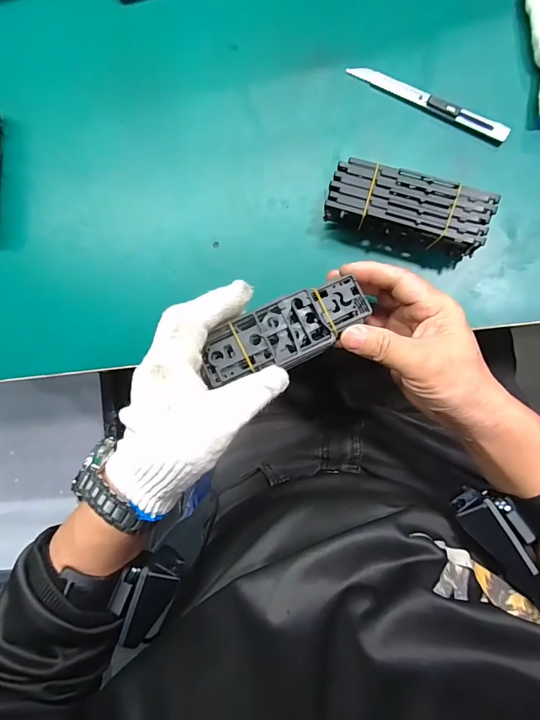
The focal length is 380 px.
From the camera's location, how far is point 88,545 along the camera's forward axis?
26.2 cm

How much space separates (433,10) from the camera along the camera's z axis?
1.123 feet

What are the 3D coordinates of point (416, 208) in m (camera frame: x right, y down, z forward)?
(0.114, -0.119, 0.298)

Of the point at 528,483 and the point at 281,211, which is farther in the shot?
the point at 281,211

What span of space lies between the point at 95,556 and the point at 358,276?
0.273 meters

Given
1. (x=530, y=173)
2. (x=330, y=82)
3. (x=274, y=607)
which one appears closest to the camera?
(x=274, y=607)

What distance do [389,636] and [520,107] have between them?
41.9 centimetres

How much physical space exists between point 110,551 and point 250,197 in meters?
0.319

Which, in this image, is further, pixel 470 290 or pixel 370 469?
pixel 370 469

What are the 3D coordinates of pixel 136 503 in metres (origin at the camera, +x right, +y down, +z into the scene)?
(-0.088, 0.095, 0.252)

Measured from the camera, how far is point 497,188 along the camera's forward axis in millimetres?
331

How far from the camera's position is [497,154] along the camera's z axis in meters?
0.328

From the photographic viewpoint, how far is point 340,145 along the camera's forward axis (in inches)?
13.95

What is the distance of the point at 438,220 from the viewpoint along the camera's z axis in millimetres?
296

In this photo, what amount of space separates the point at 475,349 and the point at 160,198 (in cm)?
31.8

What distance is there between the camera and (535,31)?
0.317 m

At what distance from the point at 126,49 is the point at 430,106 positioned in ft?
1.017

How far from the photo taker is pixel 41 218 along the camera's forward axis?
399mm

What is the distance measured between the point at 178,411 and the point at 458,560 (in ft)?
0.800

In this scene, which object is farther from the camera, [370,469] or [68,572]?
[370,469]

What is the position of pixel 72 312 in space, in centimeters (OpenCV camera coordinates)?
(-23.8, -5.7, 46.0)

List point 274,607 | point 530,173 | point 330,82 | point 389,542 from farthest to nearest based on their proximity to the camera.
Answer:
point 330,82 → point 530,173 → point 389,542 → point 274,607

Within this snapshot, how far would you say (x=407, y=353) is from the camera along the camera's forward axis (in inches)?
10.31
